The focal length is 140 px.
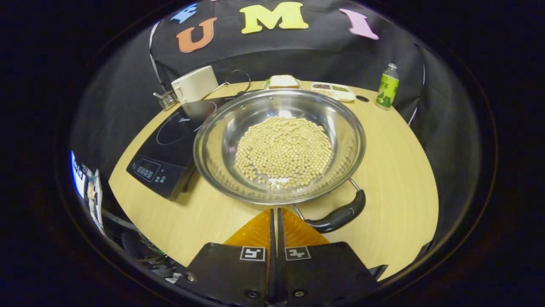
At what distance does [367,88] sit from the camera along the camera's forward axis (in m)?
0.544

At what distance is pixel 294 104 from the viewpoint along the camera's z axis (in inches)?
11.35

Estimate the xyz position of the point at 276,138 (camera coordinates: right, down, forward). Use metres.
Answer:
(0.006, -0.040, 0.264)

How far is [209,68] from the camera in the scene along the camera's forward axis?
0.480 metres

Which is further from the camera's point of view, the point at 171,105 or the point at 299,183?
the point at 171,105

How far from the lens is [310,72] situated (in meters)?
0.574

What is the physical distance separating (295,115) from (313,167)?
0.148 m

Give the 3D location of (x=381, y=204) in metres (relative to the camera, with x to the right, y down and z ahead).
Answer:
(0.182, 0.091, 0.163)

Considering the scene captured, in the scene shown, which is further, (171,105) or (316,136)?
(171,105)

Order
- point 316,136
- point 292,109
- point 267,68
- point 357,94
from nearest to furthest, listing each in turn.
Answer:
point 316,136 < point 292,109 < point 357,94 < point 267,68

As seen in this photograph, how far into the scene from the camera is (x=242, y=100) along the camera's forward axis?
27.8 cm

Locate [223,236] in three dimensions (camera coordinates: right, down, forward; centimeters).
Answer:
(-7.8, 14.0, 16.8)

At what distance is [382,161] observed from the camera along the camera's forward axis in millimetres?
216

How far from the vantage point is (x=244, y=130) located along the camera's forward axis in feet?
0.945

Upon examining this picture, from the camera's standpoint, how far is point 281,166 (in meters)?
0.227

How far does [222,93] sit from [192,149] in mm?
442

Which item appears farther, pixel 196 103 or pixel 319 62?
pixel 319 62

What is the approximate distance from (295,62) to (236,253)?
0.796 m

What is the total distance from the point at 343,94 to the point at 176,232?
635 millimetres

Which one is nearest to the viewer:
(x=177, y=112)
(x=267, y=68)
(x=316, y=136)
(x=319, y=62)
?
(x=316, y=136)

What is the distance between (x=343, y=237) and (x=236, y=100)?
1.157 feet

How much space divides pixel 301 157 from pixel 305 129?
74 millimetres

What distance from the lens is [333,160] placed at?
0.702 ft
